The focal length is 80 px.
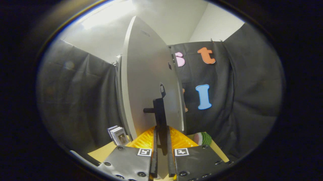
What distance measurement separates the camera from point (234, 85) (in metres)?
0.698

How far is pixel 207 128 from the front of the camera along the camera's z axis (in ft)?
2.820

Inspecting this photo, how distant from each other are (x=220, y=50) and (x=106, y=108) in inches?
66.53

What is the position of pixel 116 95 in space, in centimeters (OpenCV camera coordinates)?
(-71.4, 2.8, 109.7)

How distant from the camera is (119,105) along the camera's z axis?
42.34 inches

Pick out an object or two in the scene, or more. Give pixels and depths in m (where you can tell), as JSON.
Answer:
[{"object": "shoe cabinet door", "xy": [148, 82]}, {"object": "ribbed yellow-orange mat", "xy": [144, 141], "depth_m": 0.090}, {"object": "dark handle", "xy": [159, 113]}, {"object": "tan tabletop", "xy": [100, 153]}]

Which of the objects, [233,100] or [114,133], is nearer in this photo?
[114,133]

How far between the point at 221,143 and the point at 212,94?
92.7cm

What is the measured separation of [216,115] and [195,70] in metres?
0.658

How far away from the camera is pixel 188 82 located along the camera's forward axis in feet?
2.943

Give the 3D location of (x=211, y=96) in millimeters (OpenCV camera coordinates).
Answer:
(528, 31, 821)

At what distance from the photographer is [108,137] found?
2.344ft

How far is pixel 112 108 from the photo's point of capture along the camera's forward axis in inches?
37.94

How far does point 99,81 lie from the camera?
2.710ft

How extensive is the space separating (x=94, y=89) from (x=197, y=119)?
4.284 ft

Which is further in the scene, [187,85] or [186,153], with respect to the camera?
[187,85]

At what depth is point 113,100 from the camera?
103.1cm

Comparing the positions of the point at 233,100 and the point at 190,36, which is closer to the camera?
the point at 233,100
